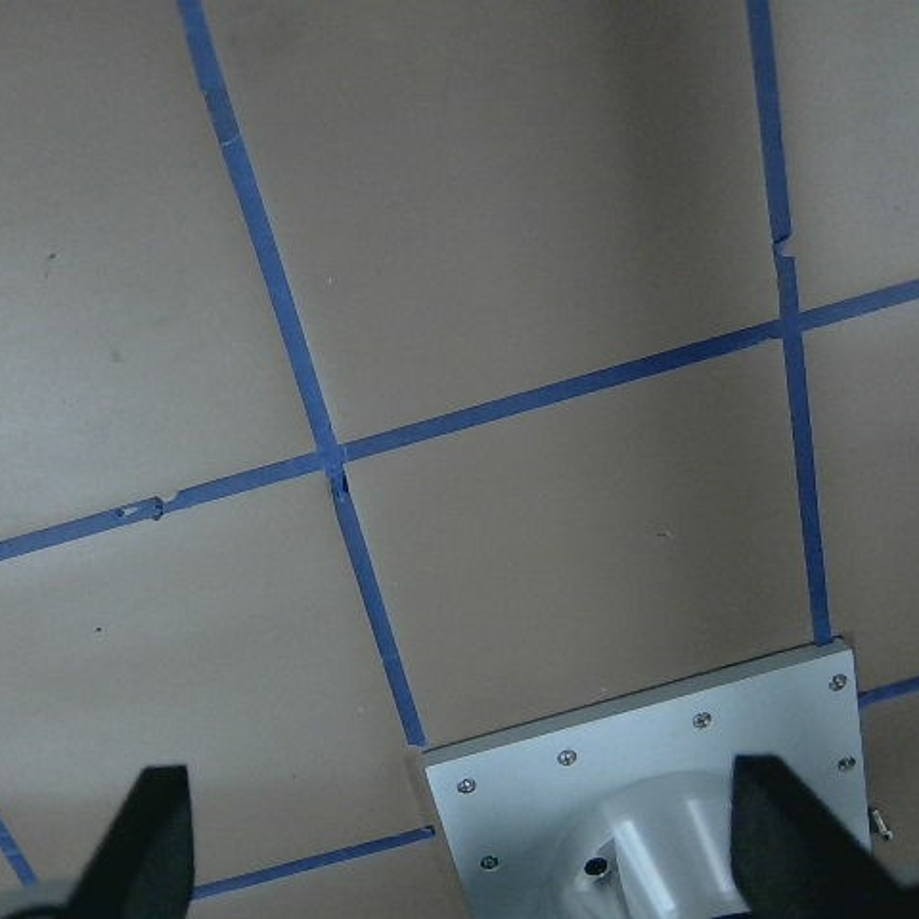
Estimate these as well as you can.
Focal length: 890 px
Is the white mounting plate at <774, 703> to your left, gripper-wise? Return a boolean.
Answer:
false
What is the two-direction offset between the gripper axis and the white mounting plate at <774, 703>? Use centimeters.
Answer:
20.8 cm to the right / 12.1 cm down.
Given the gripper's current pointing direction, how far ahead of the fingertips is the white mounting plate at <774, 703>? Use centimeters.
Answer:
Approx. 34.0 cm.
